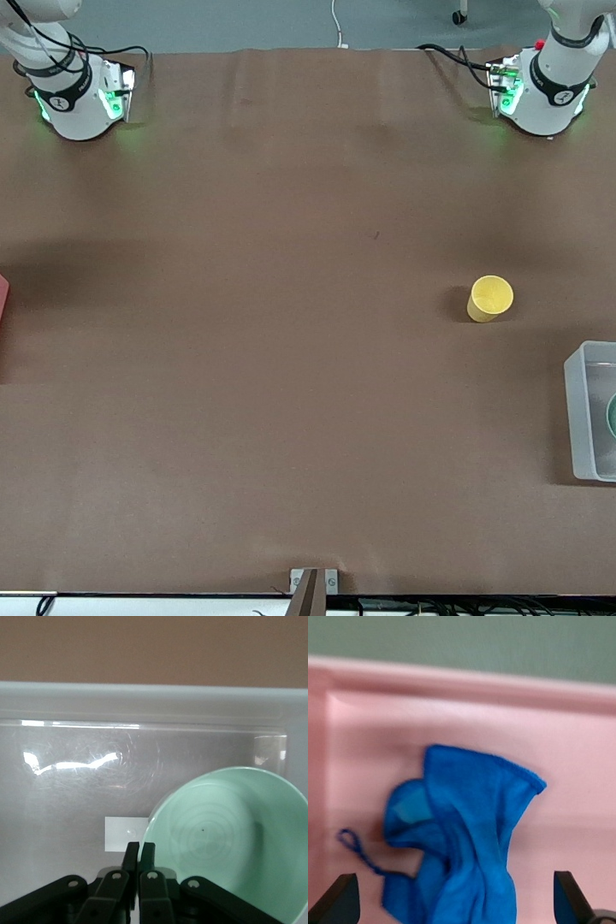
In the left-right direction, how far is the pink bin located at (613, 748) from the fingers (centimetres)?
Right 12.5 cm.
up or down, tool frame, gripper line to the pink bin located at (613, 748), how far
(in centimetres)
Up 5.4 cm.
Determine if the end effector, advanced 5.1 cm along its pointing direction, would still be short of the pink bin located at (613, 748). True or false?
True.
